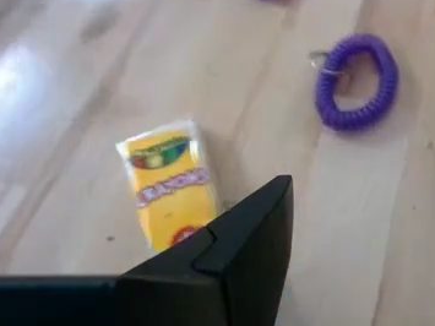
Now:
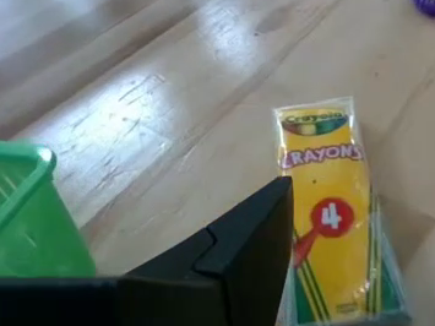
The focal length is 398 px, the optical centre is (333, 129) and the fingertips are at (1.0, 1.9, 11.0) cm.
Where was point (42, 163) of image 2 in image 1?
out of view
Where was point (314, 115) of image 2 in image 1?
[158, 144]
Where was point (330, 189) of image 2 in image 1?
[182, 219]
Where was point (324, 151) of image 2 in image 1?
[172, 182]
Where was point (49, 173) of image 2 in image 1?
out of view
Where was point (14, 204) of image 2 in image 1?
out of view
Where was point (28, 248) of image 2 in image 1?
out of view
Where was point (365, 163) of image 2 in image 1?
[212, 183]
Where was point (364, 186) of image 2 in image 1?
[212, 210]
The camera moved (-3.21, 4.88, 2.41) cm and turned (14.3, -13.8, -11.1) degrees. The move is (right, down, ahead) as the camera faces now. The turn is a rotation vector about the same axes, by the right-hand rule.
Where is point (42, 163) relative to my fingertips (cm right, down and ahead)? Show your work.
Match in image 1: out of view, so can't triangulate
Depth ≈ 11.0 cm
Right of the camera ≈ -8.2 cm
Down from the camera ≈ 1.0 cm
Offset = (right, down, depth) - fingertips = (-8.2, 1.0, 11.0) - (1.0, 1.9, 11.0) = (-9.2, -0.9, 0.0) cm
Would the fingertips close on that exact spot? no
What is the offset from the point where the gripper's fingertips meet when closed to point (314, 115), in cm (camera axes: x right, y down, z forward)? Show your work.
Match in image 1: (158, 144)
Lens distortion: small
Without the rotation = (158, 144) rotated by (-14.3, 13.8, 11.1) degrees = (251, 217)
Shift in y = 217 - 115 = 102 px
Pixels from centre = 217 - 129 = 88 px
Depth = (focal length * move down - pixels from centre * move ahead) / shift = (398 * 4.88 - 88 * 2.41) / 102 = (1942.24 - 212.08) / 102 = 1730.16 / 102 = 17.0 cm
Right of the camera = (x - centre x) * depth / focal length = (314 - 333) * 17.0 / 398 = -0.8 cm
Down from the camera = (y - centre y) * depth / focal length = (115 - 129) * 17.0 / 398 = -0.6 cm
Offset = (right, down, depth) - fingertips = (-0.8, -0.6, 17.0) - (1.0, 1.9, 11.0) = (-1.8, -2.5, 6.0) cm
Would the fingertips close on that exact spot? no
